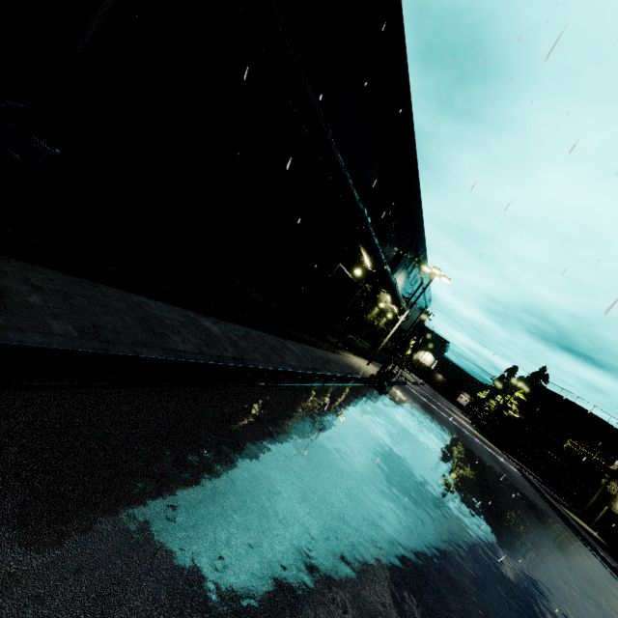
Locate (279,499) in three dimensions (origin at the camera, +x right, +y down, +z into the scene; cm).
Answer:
(-41, 267, 433)

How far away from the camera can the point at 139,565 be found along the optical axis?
251 centimetres

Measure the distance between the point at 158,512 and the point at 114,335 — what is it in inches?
111

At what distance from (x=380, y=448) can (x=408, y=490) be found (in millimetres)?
1624

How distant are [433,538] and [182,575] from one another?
573cm

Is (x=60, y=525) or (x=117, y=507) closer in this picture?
(x=60, y=525)

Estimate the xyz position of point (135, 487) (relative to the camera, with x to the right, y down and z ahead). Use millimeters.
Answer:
(-1736, 1785, 3096)

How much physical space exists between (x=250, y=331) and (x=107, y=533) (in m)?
8.07

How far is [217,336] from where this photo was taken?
7898 mm

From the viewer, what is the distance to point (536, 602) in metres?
6.88

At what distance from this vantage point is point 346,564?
4055 mm

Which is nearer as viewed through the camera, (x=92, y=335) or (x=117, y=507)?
(x=117, y=507)

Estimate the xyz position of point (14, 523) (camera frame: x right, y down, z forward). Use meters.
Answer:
(-2.13, 1.55, 2.23)

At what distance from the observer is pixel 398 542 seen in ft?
17.6

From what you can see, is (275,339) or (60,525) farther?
(275,339)

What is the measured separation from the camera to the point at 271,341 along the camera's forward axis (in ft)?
37.2

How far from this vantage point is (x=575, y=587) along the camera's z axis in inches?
382

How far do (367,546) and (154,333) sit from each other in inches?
197

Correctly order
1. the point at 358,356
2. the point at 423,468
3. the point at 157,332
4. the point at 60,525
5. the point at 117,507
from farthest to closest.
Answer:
the point at 358,356, the point at 423,468, the point at 157,332, the point at 117,507, the point at 60,525

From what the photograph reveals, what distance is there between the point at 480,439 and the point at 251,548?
148 feet

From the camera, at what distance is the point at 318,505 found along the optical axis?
4.80 metres

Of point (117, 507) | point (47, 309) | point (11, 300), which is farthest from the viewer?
point (47, 309)

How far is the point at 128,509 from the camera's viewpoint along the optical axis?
286cm
